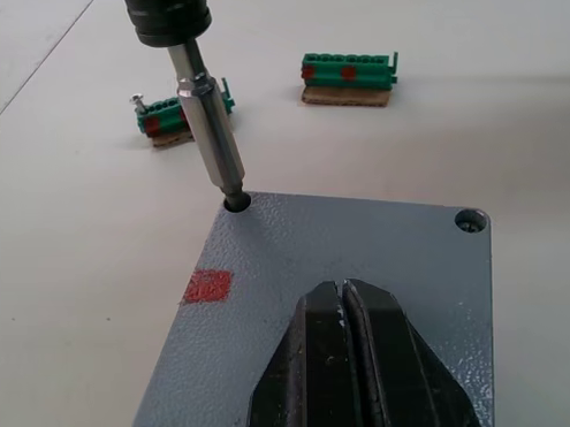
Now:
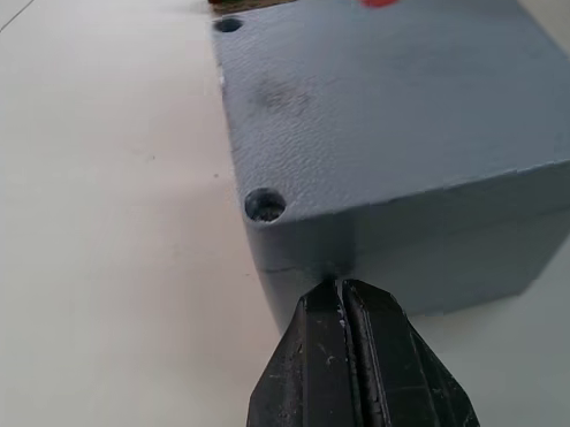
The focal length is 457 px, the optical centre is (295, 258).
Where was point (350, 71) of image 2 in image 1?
[284, 280]
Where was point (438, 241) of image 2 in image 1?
out of view
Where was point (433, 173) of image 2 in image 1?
hidden
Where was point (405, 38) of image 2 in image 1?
[333, 233]
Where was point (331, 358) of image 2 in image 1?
on the gripper
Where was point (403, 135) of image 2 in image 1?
hidden
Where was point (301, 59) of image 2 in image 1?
[236, 266]
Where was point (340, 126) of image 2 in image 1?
hidden
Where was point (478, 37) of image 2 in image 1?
[399, 226]
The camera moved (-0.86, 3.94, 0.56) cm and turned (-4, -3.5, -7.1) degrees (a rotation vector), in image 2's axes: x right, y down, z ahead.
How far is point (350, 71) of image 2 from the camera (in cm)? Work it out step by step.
In image 1: (284, 280)
Lens distortion: small
With the camera's turn undone = (284, 280) rotated by (4, 3.5, 7.1) degrees = (311, 248)
Shift in y = 248 - 71 = 177 px
Pixels from centre = 248 - 258 = -10 px
Depth = (focal length * move down - pixels from centre * move ahead) / shift = (457 * 3.94 - (-10) * 0.56) / 177 = (1800.58 - (-5.6)) / 177 = 1806.18 / 177 = 10.2 cm
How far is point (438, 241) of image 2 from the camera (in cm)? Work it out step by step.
In image 1: out of view, so can't triangulate
Estimated depth: about 9.4 cm
